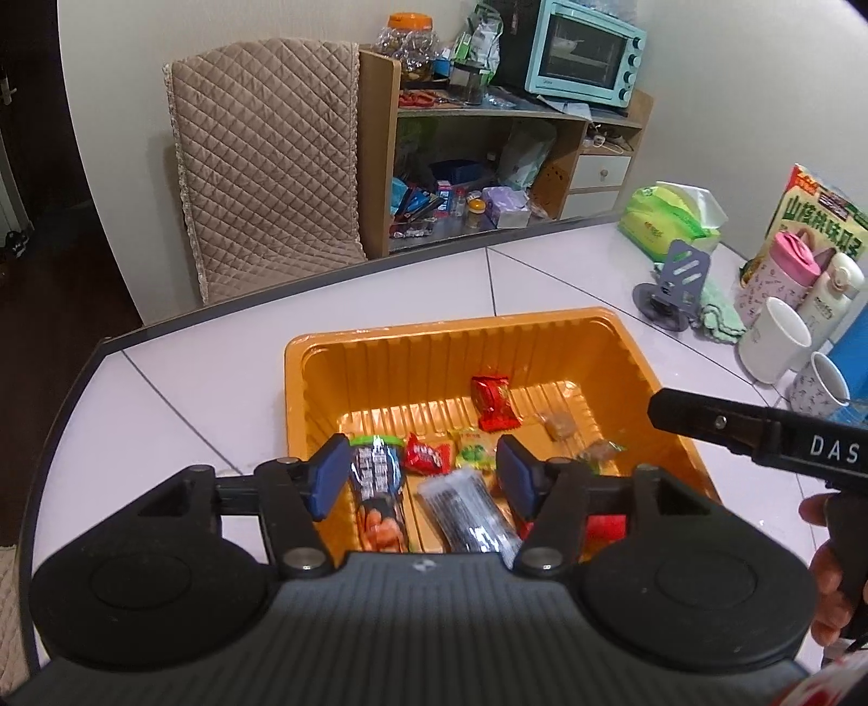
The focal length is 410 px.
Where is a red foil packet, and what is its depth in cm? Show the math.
Pixel: (492, 403)
Edges: (476, 406), (509, 399)
Apparent span = √((509 - 476)² + (406 - 399)²) = 34 px
True span ≈ 2.8 cm
Depth = focal length × true span / apparent span = 410 × 2.8 / 34 = 33.8 cm
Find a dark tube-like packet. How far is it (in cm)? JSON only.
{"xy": [377, 489], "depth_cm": 25.5}
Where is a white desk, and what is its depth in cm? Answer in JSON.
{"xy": [217, 391], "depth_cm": 31.6}
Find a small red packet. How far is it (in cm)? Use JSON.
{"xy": [429, 455], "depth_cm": 27.6}
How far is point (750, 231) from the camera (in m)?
0.880
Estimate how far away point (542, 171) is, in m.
1.141
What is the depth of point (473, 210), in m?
1.046
